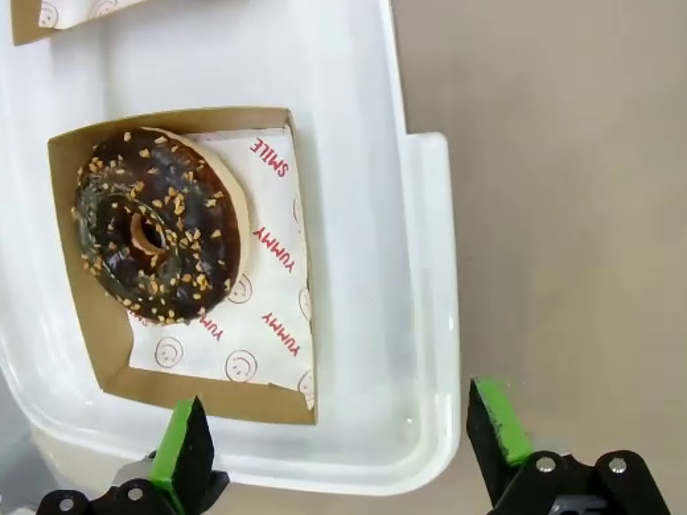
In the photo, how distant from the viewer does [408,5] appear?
0.605 ft

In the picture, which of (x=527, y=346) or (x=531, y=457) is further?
(x=527, y=346)

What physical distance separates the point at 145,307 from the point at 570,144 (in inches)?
8.17

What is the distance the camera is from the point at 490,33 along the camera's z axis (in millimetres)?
182

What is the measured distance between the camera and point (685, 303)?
0.654 feet

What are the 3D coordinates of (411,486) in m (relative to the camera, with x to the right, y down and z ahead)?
(0.036, 0.119, 0.228)

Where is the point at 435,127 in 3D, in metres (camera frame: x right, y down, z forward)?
(0.040, -0.056, 0.199)

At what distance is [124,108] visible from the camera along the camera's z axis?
0.715 feet

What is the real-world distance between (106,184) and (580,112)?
0.689ft

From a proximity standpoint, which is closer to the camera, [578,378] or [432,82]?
[432,82]

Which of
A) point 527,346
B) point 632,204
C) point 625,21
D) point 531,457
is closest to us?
point 531,457

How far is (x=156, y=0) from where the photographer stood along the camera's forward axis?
0.645 ft

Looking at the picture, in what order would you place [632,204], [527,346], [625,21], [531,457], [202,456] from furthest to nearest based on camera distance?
[527,346]
[632,204]
[625,21]
[202,456]
[531,457]

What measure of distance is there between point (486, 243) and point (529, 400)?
0.090 m

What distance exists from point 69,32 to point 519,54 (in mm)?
230

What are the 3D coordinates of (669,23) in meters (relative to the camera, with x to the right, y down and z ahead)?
(0.149, -0.105, 0.162)

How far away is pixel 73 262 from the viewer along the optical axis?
22.0cm

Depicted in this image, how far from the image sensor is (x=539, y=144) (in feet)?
0.631

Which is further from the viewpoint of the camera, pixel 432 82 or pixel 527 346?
pixel 527 346

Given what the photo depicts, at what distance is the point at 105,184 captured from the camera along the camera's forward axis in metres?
0.191

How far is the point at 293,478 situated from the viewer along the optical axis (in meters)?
0.242

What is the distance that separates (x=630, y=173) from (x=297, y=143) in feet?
0.499

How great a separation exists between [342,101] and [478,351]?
0.135 meters
